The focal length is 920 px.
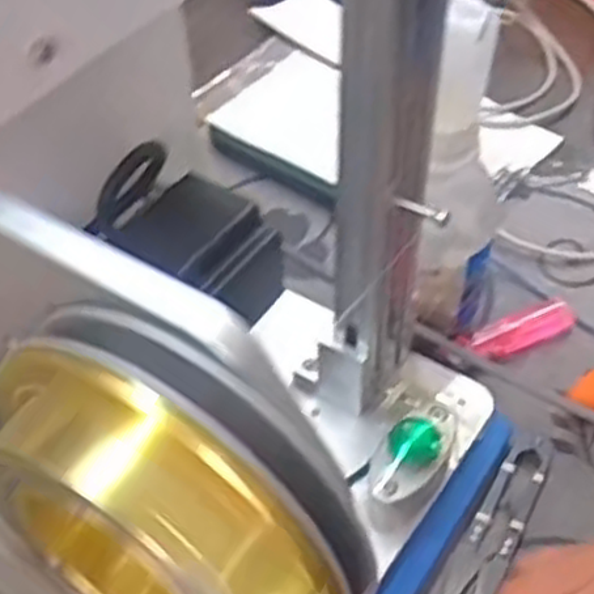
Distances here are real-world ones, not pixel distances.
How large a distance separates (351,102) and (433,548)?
0.202m

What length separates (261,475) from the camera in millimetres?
211

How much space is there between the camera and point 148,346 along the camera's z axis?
224mm

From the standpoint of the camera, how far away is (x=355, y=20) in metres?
0.305

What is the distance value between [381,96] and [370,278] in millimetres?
83

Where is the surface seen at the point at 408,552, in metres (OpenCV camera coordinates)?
(0.051, 0.117, 0.406)

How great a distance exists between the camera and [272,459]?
21.4 centimetres

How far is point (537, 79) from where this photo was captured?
2.163 feet

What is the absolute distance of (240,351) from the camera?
0.737 feet

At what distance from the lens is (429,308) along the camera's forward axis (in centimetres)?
46.3

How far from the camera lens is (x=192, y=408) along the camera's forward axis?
213 mm

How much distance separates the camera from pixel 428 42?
32.2cm

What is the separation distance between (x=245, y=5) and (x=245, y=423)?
54.1 centimetres

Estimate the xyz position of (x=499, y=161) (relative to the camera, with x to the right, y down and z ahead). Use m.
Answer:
(0.136, -0.090, 0.621)

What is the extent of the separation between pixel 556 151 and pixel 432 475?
287 mm

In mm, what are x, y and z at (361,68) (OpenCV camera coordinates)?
(22, -76, 318)
